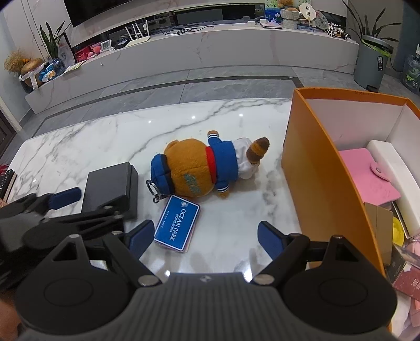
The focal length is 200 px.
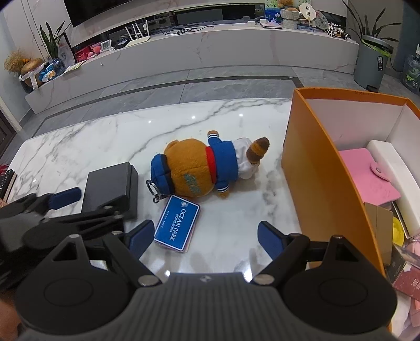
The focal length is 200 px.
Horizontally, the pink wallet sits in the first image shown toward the right.
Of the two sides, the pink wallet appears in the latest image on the right.
